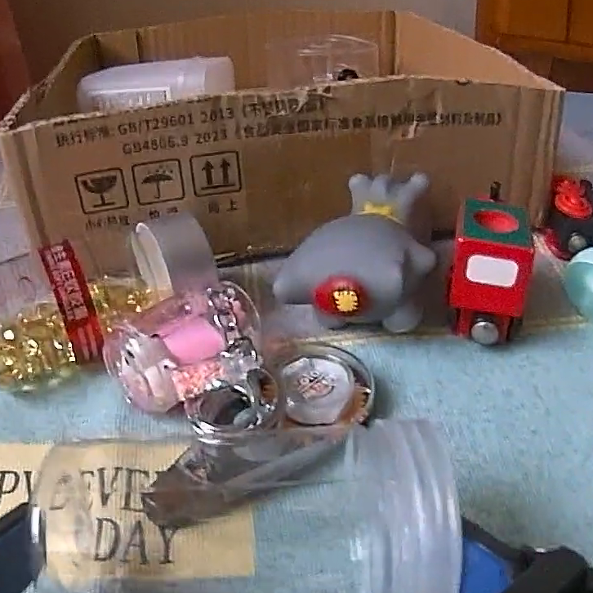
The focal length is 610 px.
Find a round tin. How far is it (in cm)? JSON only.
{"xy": [323, 386], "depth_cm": 20.1}
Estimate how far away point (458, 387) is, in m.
0.211
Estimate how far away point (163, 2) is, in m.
0.839
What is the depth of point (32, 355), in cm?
21.3
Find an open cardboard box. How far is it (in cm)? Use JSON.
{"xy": [286, 145], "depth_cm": 24.2}
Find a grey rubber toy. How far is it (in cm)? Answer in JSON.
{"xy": [355, 268], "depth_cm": 20.5}
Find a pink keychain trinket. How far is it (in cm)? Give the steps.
Position in the image: (188, 350)
Endpoints: (113, 375), (259, 319)
Span in the image = √((259 - 113)² + (375 - 319)²) = 156 px
Real span ≈ 5.3 cm
Distance from the camera = focal length × real span / span in the image = 610 × 5.3 / 156 = 20.7 cm
